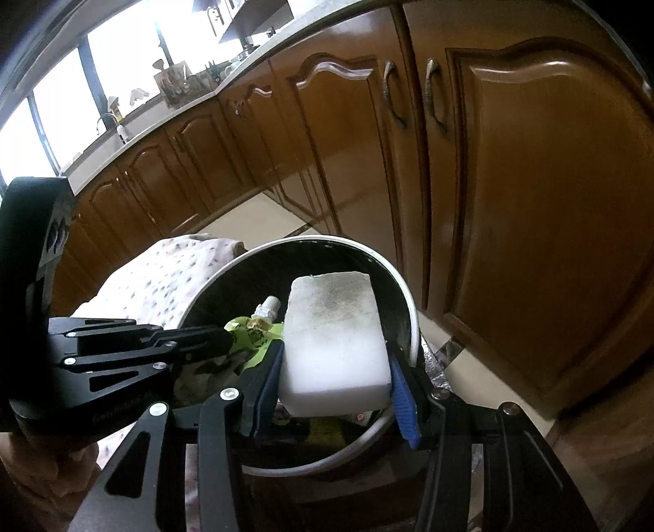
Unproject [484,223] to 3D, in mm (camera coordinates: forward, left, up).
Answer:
(331, -235, 89)

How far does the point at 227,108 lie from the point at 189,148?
34.1cm

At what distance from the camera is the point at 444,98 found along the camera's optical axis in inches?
9.54

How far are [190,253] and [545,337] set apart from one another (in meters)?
0.601

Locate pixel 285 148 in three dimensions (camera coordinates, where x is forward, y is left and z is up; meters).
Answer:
(0.787, 0.164, 0.464)

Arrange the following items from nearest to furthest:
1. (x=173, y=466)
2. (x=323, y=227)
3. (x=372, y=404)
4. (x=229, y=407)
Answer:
1. (x=173, y=466)
2. (x=229, y=407)
3. (x=372, y=404)
4. (x=323, y=227)

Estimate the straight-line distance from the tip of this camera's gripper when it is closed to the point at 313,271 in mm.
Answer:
134

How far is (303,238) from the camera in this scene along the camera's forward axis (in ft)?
0.767

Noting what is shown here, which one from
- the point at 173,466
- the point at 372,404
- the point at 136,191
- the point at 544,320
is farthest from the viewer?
the point at 136,191

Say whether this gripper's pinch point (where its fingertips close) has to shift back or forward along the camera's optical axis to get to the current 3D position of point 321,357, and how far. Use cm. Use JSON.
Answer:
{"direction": "back", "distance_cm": 2.4}

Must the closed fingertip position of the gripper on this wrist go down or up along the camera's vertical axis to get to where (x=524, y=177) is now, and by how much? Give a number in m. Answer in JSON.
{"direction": "up", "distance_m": 0.164}

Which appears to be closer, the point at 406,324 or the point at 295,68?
the point at 406,324

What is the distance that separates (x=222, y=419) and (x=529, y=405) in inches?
27.31

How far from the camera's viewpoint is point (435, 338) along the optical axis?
2.106 feet

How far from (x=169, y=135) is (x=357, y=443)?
1.624m

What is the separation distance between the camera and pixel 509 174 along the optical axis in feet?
0.792

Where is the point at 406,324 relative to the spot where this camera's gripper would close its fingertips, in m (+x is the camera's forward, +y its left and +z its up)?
(0.038, -0.050, 0.007)

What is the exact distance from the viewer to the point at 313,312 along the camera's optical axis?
0.128 m

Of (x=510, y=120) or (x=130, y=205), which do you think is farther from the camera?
(x=130, y=205)

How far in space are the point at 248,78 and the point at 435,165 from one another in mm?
750

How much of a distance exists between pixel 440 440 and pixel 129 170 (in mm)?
1686

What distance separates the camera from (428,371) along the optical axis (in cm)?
38.2

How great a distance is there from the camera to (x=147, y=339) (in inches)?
4.84

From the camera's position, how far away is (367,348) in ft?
0.351

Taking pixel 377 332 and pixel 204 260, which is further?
pixel 204 260

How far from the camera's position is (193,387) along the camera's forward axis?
154 millimetres

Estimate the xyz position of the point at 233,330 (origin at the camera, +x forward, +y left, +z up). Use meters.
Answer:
(0.171, 0.072, -0.036)
